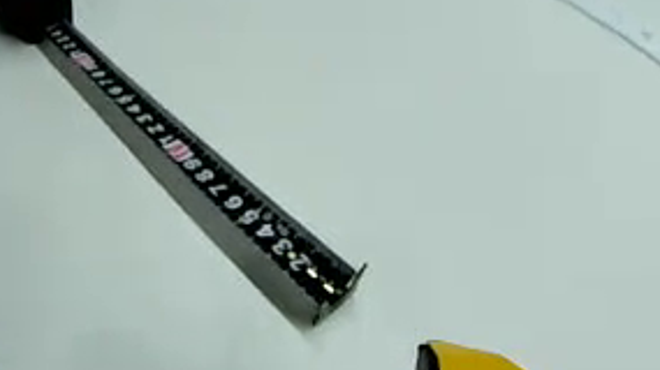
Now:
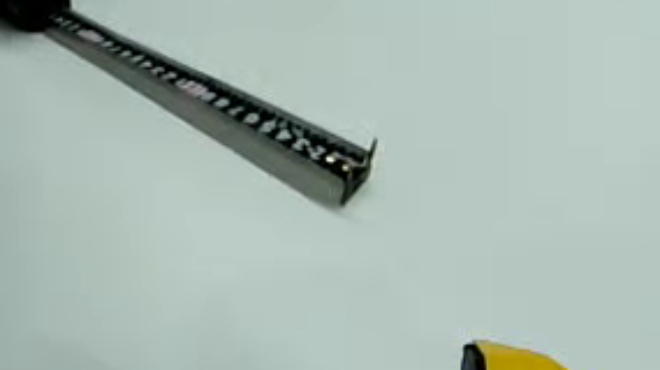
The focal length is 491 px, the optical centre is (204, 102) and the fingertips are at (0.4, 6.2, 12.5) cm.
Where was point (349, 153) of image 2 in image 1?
[333, 269]
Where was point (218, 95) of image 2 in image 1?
[203, 165]
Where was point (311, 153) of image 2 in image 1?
[291, 261]
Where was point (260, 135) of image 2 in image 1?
[238, 226]
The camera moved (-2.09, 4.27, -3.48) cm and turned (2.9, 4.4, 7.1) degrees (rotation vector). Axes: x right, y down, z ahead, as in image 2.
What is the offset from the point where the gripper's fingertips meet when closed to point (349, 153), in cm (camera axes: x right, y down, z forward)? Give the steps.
In image 1: (333, 269)
Lens distortion: large, but it has little effect on this depth
Corrected for the turn = (333, 269) rotated by (-2.9, -4.4, -7.1) degrees = (316, 279)
Shift in y = 279 − 153 = 126 px
Pixels from centre = 279 − 102 = 177 px
Depth = (focal length × move down − pixels from centre × move ahead) ÷ shift = (491 × 4.27 − 177 × (-3.48)) ÷ 126 = (2096.57 − (-615.96)) ÷ 126 = 2712.53 ÷ 126 = 21.5 cm
Right of the camera ≈ 6.6 cm
Down from the camera ≈ 2.3 cm
Offset = (right, down, depth) − fingertips = (6.6, 2.3, 21.5) − (0.4, 6.2, 12.5) = (6.2, -3.9, 9.0) cm
Would the fingertips close on that exact spot? no
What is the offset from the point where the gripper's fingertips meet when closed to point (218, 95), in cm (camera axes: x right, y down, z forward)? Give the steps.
In image 1: (203, 165)
Lens distortion: small
Corrected for the turn = (203, 165) rotated by (-2.9, -4.4, -7.1) degrees = (175, 193)
Shift in y = 193 − 95 = 98 px
Pixels from centre = 193 − 102 = 91 px
Depth = (focal length × move down − pixels from centre × move ahead) ÷ shift = (491 × 4.27 − 91 × (-3.48)) ÷ 98 = (2096.57 − (-316.68)) ÷ 98 = 2413.25 ÷ 98 = 24.6 cm
Right of the camera = (x − centre x) × depth ÷ focal length = (218 − 204) × 24.6 ÷ 491 = 0.7 cm
Down from the camera = (y − centre y) × depth ÷ focal length = (95 − 102) × 24.6 ÷ 491 = -0.4 cm
Offset = (right, down, depth) − fingertips = (0.7, -0.4, 24.6) − (0.4, 6.2, 12.5) = (0.3, -6.6, 12.1) cm
Would the fingertips close on that exact spot? no
